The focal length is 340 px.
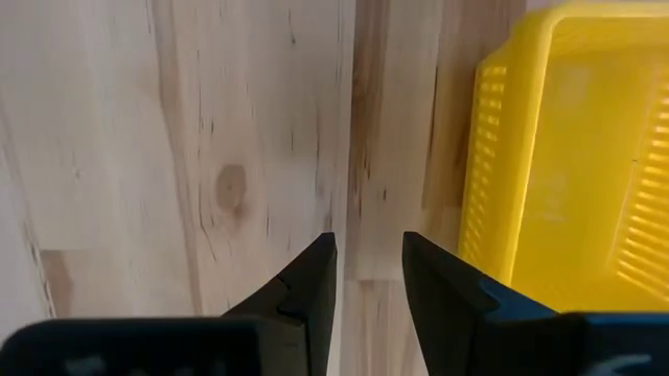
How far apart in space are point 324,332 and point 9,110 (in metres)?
0.198

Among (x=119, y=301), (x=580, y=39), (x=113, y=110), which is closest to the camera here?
(x=580, y=39)

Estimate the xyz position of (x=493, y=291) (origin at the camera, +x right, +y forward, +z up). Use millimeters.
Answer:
(31, 67, -21)

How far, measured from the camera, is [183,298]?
206mm

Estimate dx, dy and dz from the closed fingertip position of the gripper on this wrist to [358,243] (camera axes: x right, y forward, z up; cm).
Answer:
(0.0, 9.5, -1.4)

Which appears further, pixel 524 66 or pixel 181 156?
pixel 181 156

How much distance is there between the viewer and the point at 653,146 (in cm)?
18.4

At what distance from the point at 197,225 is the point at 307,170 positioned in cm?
7.1

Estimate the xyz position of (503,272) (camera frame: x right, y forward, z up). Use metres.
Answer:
(0.067, 0.140, -0.034)

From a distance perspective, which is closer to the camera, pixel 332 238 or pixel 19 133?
pixel 332 238

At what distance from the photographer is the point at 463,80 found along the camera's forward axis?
179mm

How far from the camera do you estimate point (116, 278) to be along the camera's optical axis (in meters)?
0.199

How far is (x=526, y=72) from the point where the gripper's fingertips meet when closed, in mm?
82

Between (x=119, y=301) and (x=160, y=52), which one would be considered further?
(x=119, y=301)

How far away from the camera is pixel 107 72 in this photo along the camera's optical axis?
165 mm

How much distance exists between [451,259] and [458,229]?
0.129m

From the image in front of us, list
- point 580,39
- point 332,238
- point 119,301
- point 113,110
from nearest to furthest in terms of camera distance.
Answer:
point 332,238
point 580,39
point 113,110
point 119,301

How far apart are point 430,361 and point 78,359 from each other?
0.074 metres

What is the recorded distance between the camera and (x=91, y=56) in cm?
16.2

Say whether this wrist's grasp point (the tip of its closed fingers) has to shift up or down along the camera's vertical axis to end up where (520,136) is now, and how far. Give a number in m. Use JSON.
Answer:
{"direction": "up", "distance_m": 0.038}

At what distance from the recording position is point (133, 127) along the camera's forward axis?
0.173 metres

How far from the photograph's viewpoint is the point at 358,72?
0.174m

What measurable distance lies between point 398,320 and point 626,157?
6.63 inches

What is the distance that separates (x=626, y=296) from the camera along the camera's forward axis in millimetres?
195

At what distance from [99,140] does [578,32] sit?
227 millimetres

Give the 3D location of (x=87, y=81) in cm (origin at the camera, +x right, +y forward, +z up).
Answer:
(-12.5, 16.5, 5.3)

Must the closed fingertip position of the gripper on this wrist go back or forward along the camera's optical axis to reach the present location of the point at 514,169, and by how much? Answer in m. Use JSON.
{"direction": "forward", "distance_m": 0.021}
